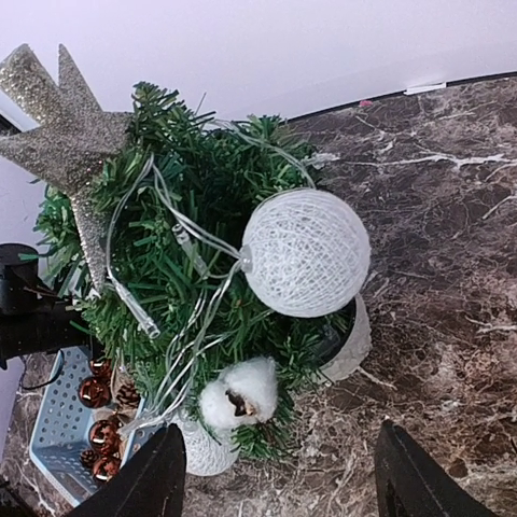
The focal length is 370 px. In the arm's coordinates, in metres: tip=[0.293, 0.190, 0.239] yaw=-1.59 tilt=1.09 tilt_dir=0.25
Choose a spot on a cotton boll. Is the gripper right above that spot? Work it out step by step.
Cotton boll: at (241, 397)
Where the gripper would land: (408, 455)
Gap right in the picture ≈ -0.054 m
Gap up in the picture ≈ 0.031 m
Picture right, in the arm's axes = (cos(yaw), sin(yaw)) = (cos(-1.59), sin(-1.59)) = (-0.019, -1.000)
Picture up, in the arm's axes = (-sin(yaw), cos(yaw)) = (1.000, -0.019)
Move = gap right × picture right + gap up × picture up = -0.054 × (-0.019, -1.000) + 0.031 × (1.000, -0.019) = (0.032, 0.053) m
New position = tip + move = (0.293, 0.190) + (0.032, 0.053) = (0.325, 0.243) m
Length of the move = √(0.032² + 0.053²) = 0.062 m
Lined up (within 0.02 m)? 0.062 ≥ 0.02, so no
